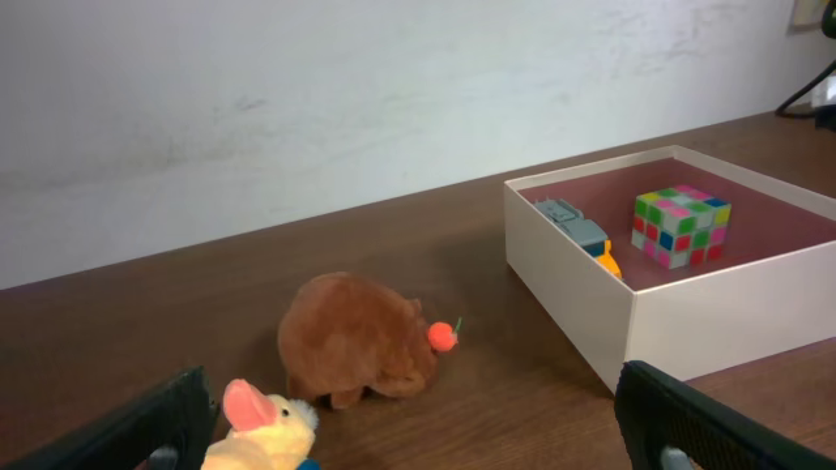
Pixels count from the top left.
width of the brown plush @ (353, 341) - 5 inches
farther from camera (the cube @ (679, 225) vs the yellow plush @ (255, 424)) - The cube
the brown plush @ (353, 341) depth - 11 inches
